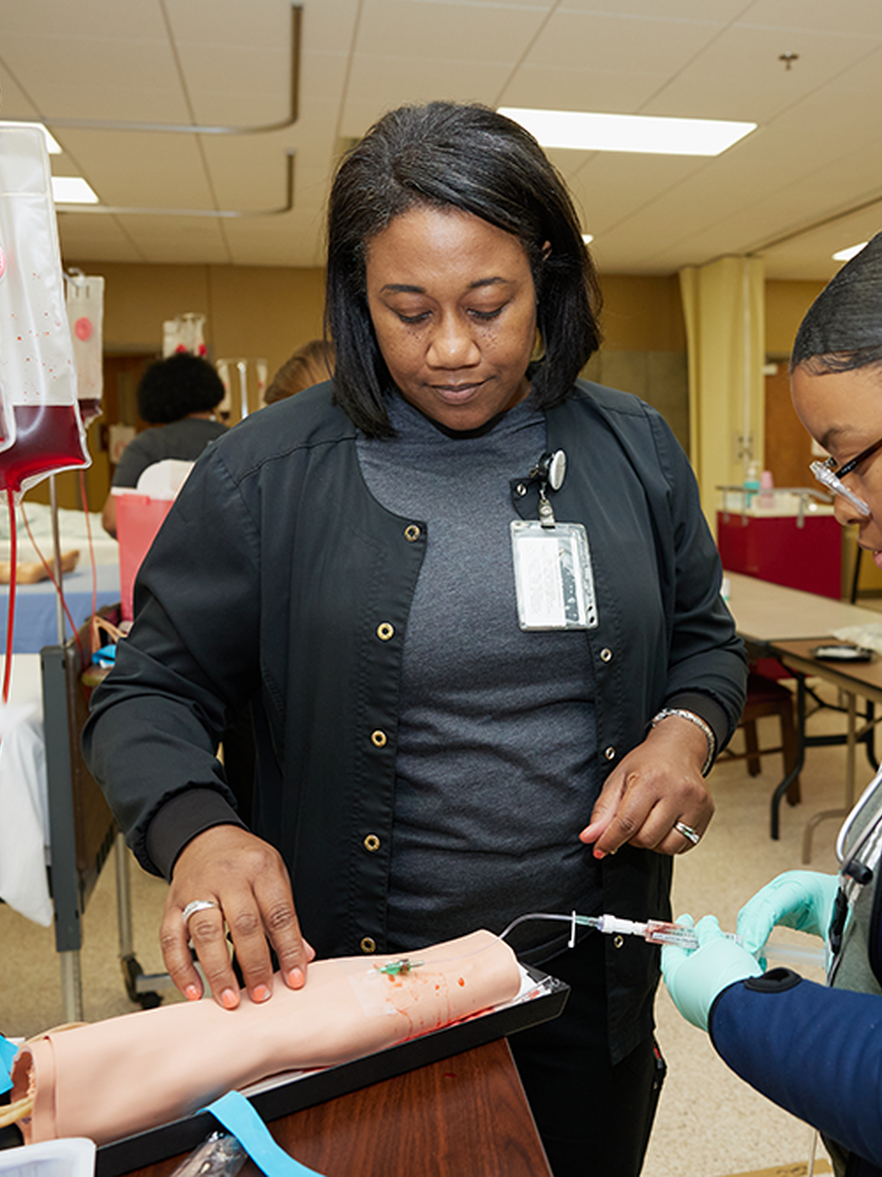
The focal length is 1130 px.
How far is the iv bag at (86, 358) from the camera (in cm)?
216.2
